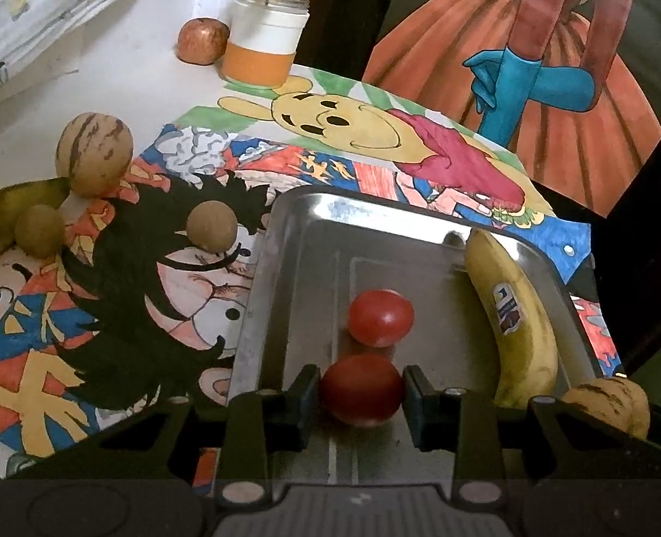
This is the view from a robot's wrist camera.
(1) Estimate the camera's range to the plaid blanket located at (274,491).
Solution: I can't find the plaid blanket in this picture.
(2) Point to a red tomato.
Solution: (380,318)
